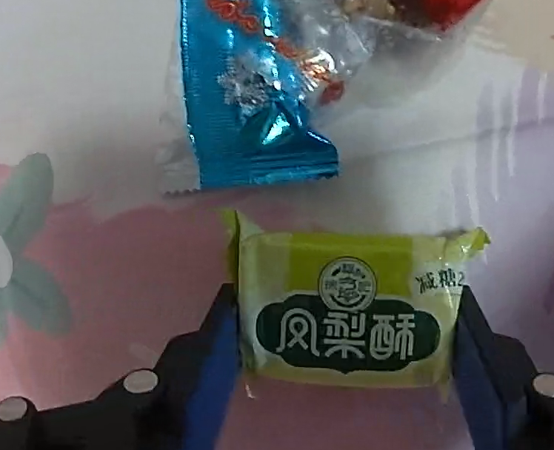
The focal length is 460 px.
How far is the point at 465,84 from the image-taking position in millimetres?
117

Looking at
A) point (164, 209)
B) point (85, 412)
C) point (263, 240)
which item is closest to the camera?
point (85, 412)

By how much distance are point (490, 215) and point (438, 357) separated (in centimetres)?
4.5

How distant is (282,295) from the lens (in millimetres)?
106

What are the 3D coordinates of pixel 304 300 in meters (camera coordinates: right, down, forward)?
(0.006, 0.018, 0.105)

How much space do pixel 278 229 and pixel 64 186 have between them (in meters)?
0.071

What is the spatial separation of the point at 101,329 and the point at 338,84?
0.103 metres

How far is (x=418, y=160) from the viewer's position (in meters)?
0.120

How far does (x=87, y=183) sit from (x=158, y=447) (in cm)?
8.9

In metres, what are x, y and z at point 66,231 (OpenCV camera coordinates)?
(-0.068, 0.003, 0.136)

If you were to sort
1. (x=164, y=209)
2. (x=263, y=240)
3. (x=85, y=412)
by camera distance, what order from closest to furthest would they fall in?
(x=85, y=412), (x=263, y=240), (x=164, y=209)

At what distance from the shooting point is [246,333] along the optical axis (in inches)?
4.29

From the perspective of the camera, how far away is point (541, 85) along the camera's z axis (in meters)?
0.114

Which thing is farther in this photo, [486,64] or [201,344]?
[486,64]

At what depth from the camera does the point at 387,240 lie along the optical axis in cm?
10.3

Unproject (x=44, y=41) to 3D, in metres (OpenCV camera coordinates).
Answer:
(-0.083, -0.060, 0.134)

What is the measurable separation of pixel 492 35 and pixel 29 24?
6.13 inches

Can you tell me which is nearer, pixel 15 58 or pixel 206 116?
pixel 206 116

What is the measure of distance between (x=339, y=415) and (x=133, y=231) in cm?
8.2

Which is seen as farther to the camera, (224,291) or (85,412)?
(224,291)

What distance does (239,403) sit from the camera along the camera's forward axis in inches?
5.18

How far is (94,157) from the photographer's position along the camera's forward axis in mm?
133

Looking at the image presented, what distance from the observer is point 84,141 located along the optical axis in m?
0.133
